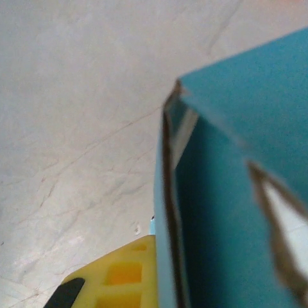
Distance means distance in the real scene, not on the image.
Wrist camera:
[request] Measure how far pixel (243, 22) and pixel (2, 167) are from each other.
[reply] Approx. 234 mm.
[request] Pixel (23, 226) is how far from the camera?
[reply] Approx. 179 mm.
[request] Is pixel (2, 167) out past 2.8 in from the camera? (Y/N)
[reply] Y.
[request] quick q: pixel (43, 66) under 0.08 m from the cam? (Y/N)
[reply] N.
